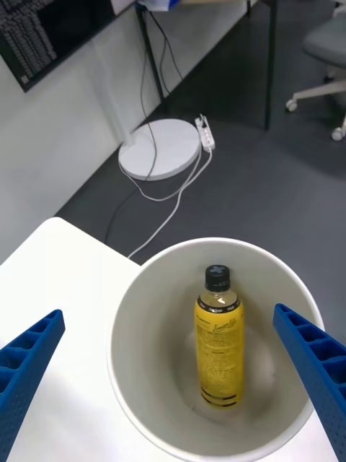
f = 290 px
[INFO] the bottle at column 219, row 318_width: 59 millimetres
